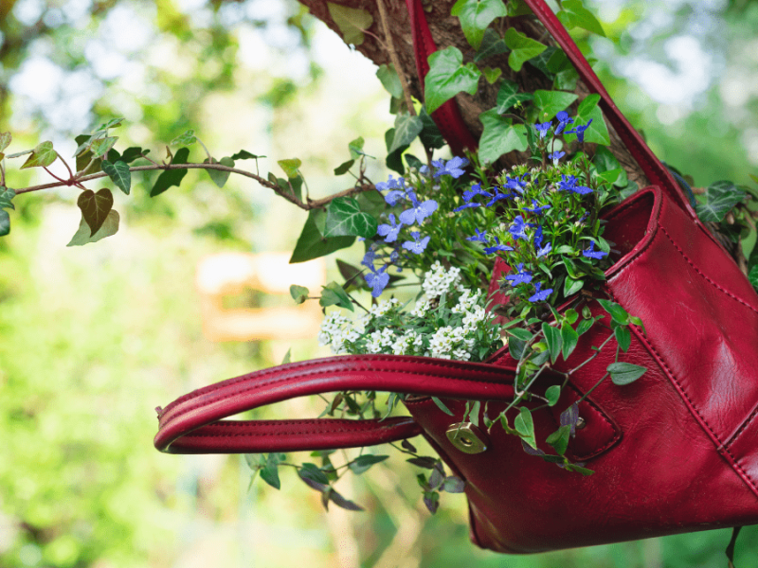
- Pick the farther one: the handbag strap at (307, 381) or the green leaf at (448, 78).
- the green leaf
- If you measured straight from the white flower cluster at (423, 317) to the handbag strap at (307, 381) with a ruler, what would you get (centimetres)?
- 12.0 centimeters
- Please report the distance between the lens and the white flower cluster at (423, 317). Give it in centimetres.
- 43.9 centimeters
